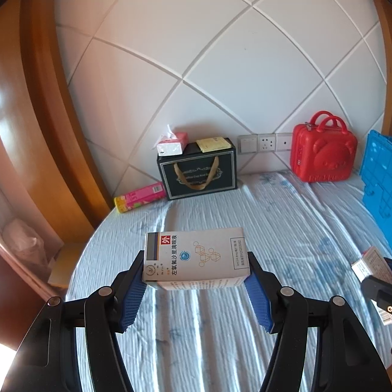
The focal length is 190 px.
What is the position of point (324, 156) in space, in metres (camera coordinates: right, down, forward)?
(0.485, -0.159, 0.570)

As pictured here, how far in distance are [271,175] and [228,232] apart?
2.410 ft

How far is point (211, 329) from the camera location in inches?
13.15

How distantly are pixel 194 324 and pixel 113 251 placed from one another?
1.168ft

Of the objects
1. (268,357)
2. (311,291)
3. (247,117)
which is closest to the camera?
(268,357)

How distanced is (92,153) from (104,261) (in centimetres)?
47.1

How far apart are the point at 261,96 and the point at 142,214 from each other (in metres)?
0.64

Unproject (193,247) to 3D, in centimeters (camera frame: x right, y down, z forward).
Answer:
(-0.2, 2.9, 10.1)

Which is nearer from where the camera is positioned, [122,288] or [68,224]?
[122,288]

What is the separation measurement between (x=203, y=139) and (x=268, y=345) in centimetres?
67.1

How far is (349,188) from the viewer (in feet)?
2.01

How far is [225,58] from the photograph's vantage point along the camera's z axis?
52.2cm

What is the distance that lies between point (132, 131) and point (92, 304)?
0.72 meters

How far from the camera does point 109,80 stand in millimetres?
540

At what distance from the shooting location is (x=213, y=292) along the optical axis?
0.41 meters

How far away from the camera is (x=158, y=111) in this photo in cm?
64.0

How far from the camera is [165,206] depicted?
0.70 m

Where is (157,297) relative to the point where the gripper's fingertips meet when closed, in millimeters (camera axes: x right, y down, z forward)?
(-100, 215, 287)

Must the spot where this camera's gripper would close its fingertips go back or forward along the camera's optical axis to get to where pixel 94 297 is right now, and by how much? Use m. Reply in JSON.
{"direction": "back", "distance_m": 0.064}

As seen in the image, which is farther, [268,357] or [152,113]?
[152,113]

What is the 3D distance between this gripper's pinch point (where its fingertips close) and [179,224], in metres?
0.49

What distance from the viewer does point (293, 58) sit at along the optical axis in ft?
1.64

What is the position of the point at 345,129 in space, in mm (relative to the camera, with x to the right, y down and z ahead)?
(593, -277, 530)

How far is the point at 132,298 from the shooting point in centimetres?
7.7

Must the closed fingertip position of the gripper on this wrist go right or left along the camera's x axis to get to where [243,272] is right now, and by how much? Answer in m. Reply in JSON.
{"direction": "right", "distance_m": 0.024}

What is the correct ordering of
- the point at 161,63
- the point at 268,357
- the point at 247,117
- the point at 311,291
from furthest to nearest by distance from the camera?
the point at 247,117 → the point at 161,63 → the point at 311,291 → the point at 268,357
